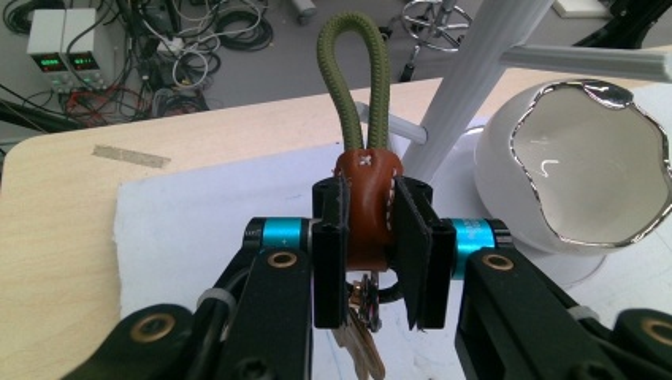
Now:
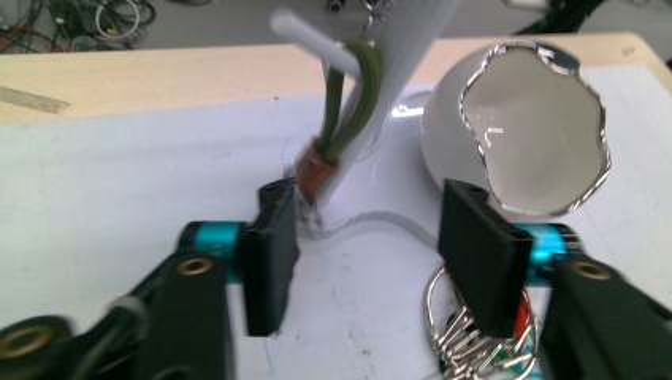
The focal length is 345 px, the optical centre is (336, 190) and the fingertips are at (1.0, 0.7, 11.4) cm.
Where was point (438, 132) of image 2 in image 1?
[490, 166]
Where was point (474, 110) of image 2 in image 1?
[526, 144]
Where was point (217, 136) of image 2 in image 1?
[289, 181]
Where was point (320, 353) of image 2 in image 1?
[389, 379]
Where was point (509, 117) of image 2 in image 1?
[564, 149]
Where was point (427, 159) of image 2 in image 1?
[480, 191]
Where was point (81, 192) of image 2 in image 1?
[184, 233]
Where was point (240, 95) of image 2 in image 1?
[305, 142]
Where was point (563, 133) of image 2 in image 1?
[623, 162]
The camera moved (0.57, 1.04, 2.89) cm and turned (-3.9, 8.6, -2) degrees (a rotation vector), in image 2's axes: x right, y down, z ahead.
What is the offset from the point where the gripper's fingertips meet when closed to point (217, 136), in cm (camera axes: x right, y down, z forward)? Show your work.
In image 1: (289, 181)
Lens distortion: small
Corrected for the turn = (289, 181) rotated by (3.9, -8.6, 2) degrees = (235, 154)
Shift in x = 235 - 217 = 18 px
Pixels from centre = 235 - 336 = -101 px
Depth = (focal length · move right - pixels from centre · move ahead) / shift = (345 · 0.57 - (-101) · 2.89) / 18 = (196.65 - (-291.89)) / 18 = 488.54 / 18 = 27.1 cm
Right of the camera = (x - centre x) · depth / focal length = (217 - 336) · 27.1 / 345 = -9.3 cm
Down from the camera = (y - centre y) · depth / focal length = (136 - 190) · 27.1 / 345 = -4.2 cm
From the fingertips = (right, down, depth) - fingertips = (-9.3, -4.2, 27.1) - (1.0, 0.7, 11.4) = (-10.3, -4.9, 15.7) cm
Is that point where the fingertips would close? no
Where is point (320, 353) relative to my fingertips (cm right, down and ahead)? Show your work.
In image 1: (389, 379)
Lens distortion: small
Corrected for the turn = (389, 379) rotated by (3.9, -8.6, 2) degrees = (330, 349)
Shift in x = 330 - 320 = 10 px
Pixels from centre = 330 - 336 = -6 px
Depth = (focal length · move right - pixels from centre · move ahead) / shift = (345 · 0.57 - (-6) · 2.89) / 10 = (196.65 - (-17.34)) / 10 = 213.99 / 10 = 21.4 cm
Right of the camera = (x - centre x) · depth / focal length = (320 - 336) · 21.4 / 345 = -1.0 cm
Down from the camera = (y - centre y) · depth / focal length = (353 - 190) · 21.4 / 345 = 10.1 cm
From the fingertips = (right, down, depth) - fingertips = (-1.0, 10.1, 21.4) - (1.0, 0.7, 11.4) = (-2.0, 9.4, 10.0) cm
Is that point where the fingertips would close? no
